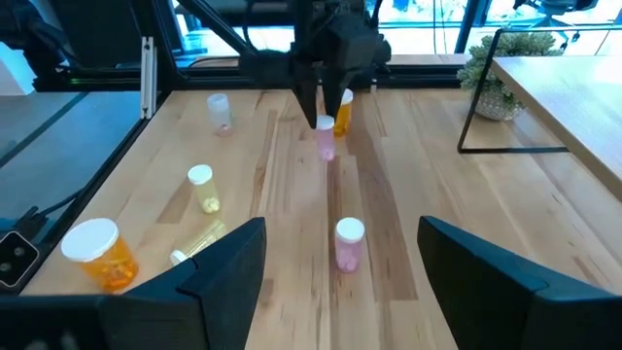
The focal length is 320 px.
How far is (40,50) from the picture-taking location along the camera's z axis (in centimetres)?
60.9

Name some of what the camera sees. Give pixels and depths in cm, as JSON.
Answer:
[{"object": "pink medicine bottle", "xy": [326, 142], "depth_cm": 43.9}]

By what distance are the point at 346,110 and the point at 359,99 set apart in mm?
132

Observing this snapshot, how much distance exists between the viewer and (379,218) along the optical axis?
0.388 meters

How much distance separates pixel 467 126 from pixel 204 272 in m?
0.468

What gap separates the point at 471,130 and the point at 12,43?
85.9cm

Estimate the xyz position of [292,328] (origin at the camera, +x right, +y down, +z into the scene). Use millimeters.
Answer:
(-24, 142, 292)

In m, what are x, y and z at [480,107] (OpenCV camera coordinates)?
(0.283, -0.118, 0.542)

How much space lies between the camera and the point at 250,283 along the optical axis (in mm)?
86

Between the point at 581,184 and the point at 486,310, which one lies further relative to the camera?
the point at 581,184

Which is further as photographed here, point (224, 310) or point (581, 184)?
point (581, 184)

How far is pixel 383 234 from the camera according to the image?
1.215ft

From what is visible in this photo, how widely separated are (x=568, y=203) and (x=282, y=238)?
14.47 inches

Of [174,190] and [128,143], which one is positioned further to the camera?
[128,143]

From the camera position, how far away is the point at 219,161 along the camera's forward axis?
0.474 m

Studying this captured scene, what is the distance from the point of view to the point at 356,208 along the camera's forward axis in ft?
1.315

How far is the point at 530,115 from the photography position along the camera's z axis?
1.832 ft

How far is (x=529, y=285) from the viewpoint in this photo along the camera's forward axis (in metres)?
0.061
